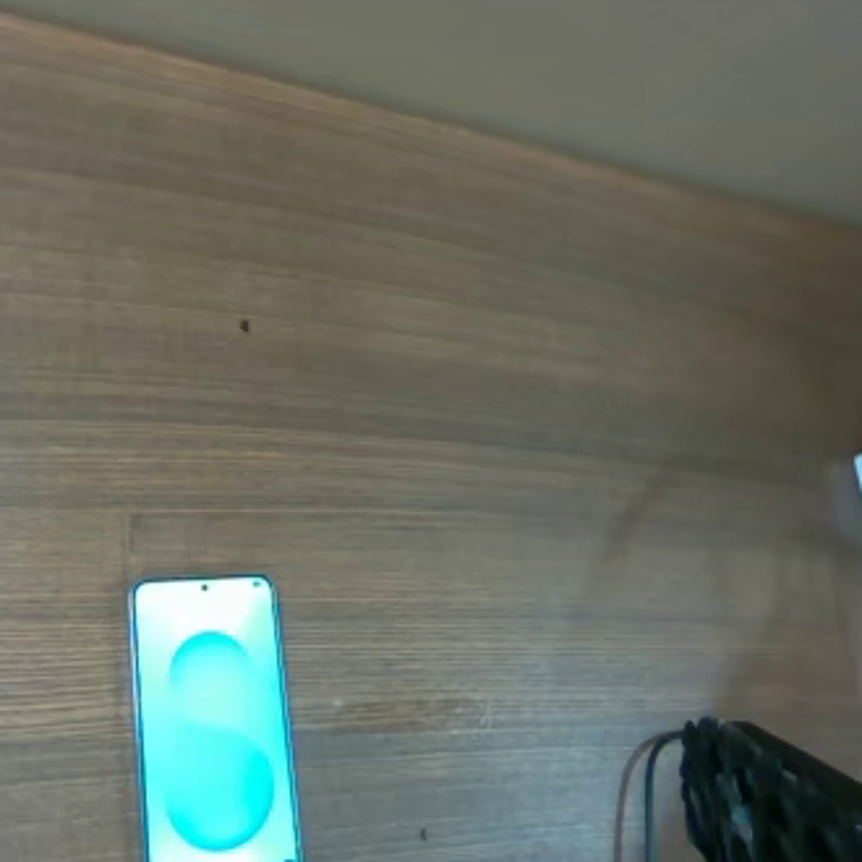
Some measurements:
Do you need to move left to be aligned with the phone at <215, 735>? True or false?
True
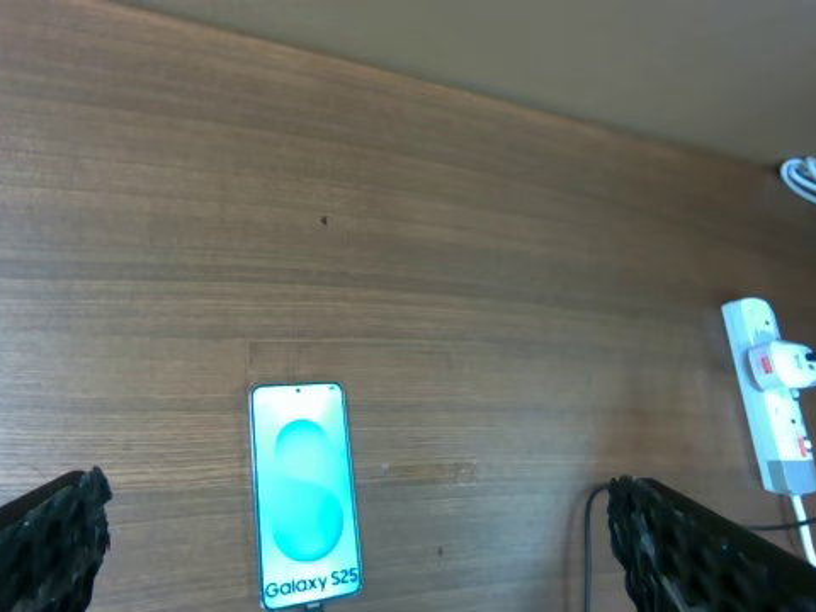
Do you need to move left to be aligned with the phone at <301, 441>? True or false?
True
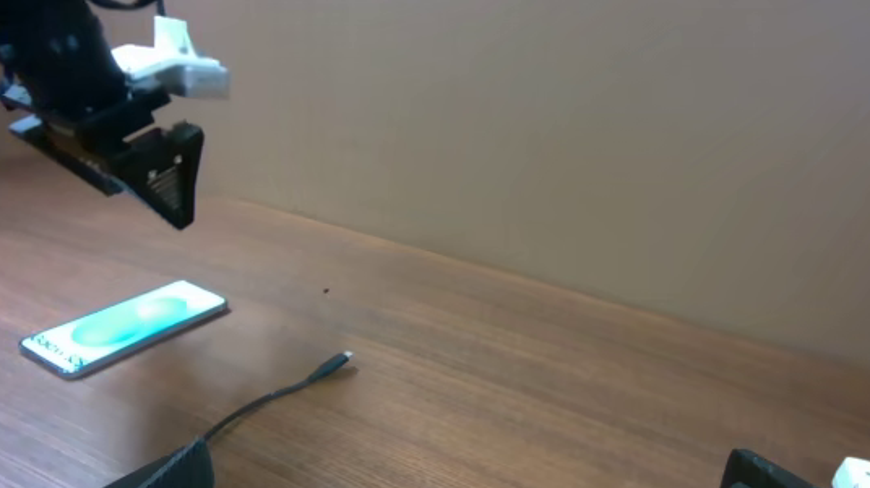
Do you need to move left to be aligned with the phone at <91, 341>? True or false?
True
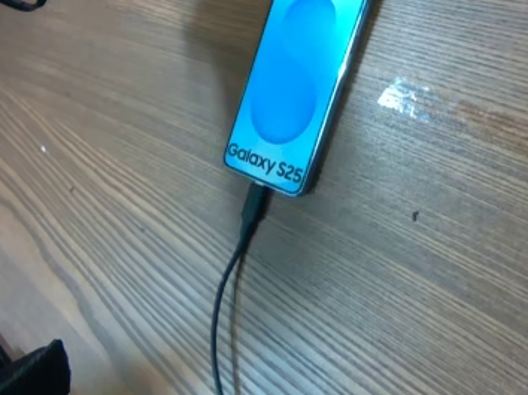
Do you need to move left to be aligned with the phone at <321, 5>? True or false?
False
